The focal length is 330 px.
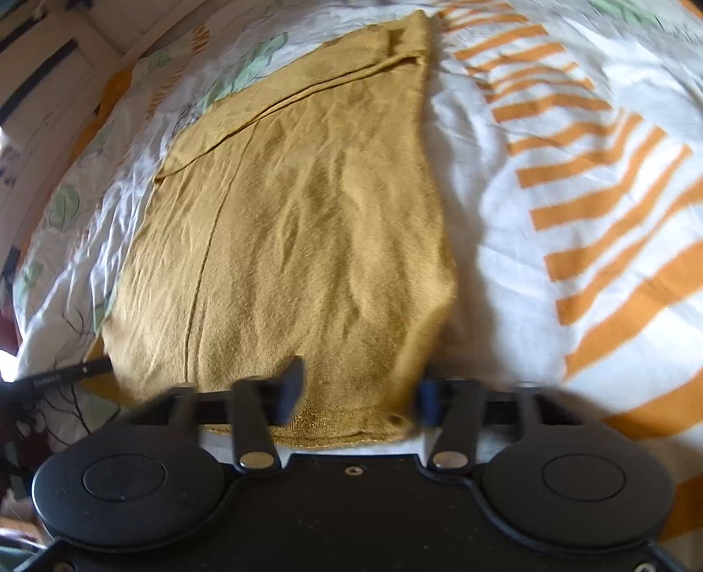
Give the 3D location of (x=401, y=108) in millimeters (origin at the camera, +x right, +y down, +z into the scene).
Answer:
(36, -141, 229)

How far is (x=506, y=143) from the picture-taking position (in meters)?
0.181

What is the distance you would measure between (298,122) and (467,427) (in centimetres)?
30.6

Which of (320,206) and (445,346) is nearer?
(445,346)

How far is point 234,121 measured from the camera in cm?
36.4

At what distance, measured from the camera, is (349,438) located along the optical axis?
0.486 ft

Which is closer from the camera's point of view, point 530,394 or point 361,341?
point 530,394

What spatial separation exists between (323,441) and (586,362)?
5.10 inches

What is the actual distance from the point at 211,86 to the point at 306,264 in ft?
2.051

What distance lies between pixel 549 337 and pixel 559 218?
0.064 m

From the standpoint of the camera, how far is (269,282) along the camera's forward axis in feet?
0.688

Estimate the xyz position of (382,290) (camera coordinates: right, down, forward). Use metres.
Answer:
(0.014, 0.001, 0.174)

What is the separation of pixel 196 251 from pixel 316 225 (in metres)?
0.126

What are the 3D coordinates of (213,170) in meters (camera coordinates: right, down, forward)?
(-0.164, -0.135, 0.336)

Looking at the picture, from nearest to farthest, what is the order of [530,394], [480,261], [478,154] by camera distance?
[530,394] → [480,261] → [478,154]

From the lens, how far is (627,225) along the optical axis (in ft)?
0.377

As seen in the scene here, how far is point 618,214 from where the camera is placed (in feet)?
0.402

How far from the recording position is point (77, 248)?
0.534 m

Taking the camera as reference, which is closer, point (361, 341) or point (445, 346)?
point (445, 346)

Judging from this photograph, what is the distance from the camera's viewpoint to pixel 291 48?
1.389 feet

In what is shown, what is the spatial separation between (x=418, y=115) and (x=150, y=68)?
140.3cm

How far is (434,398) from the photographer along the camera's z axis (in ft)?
0.313

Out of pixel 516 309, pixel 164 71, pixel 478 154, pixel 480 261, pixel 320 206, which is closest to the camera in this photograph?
pixel 516 309
